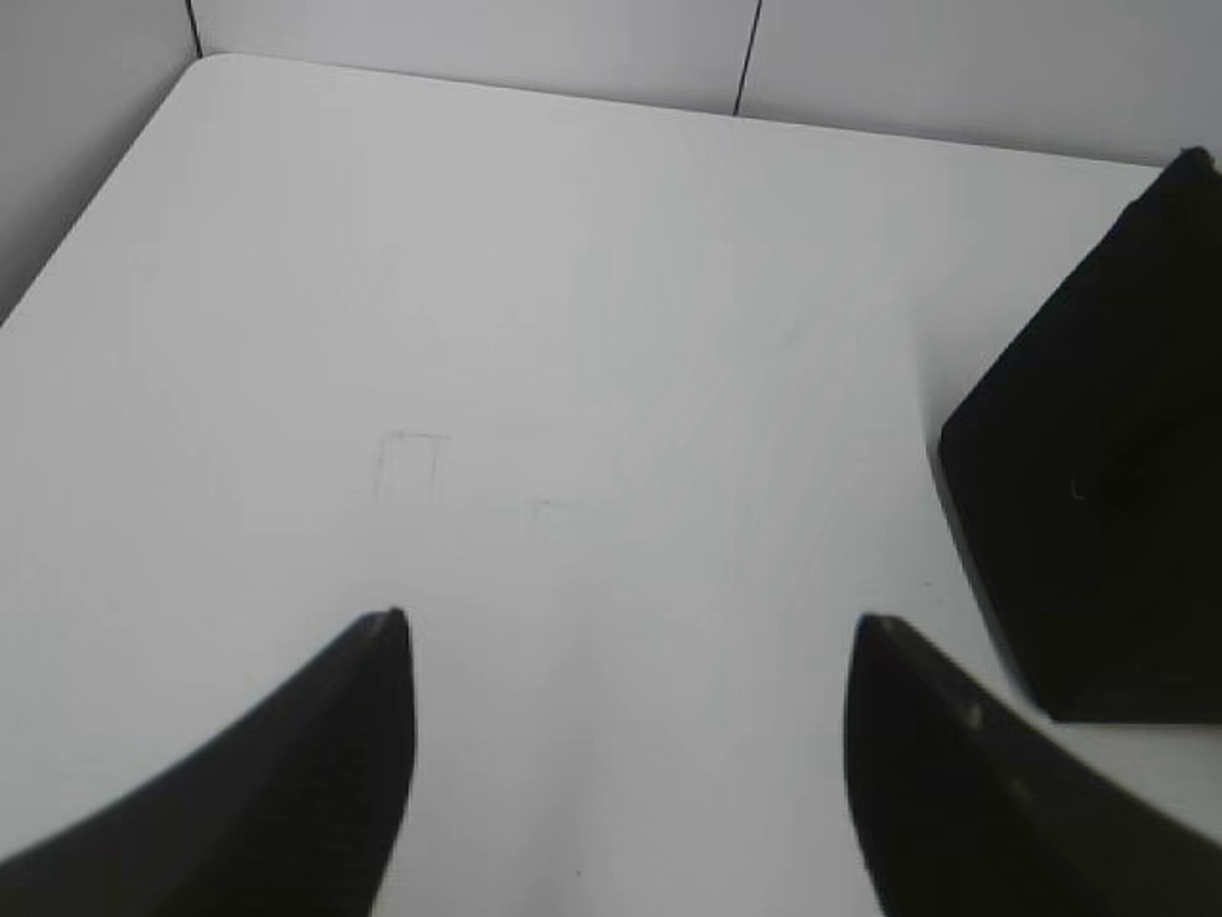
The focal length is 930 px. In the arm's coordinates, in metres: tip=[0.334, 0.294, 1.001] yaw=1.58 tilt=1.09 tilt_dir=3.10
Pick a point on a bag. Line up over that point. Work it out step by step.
Bag: pixel (1098, 518)
Spot straight below the gripper: below the image
Error right in the image ≈ 0.171 m
Error up in the image ≈ 0.133 m
Image right, in the arm's axes = (cos(yaw), sin(yaw)) = (cos(1.58), sin(1.58)) = (-0.009, 1.000)
Image up, in the arm's axes = (-sin(yaw), cos(yaw)) = (-1.000, -0.009)
Move = error right × image right + error up × image up = 0.171 × (-0.009, 1.000) + 0.133 × (-1.000, -0.009) = (-0.135, 0.170) m
Target = tip + move = (0.334, 0.294) + (-0.135, 0.170) = (0.199, 0.464) m
Distance to move = √((-0.135)² + 0.170²) = 0.217 m
Lined up before the move (within 0.02 m)? 0.217 ≥ 0.02, so no
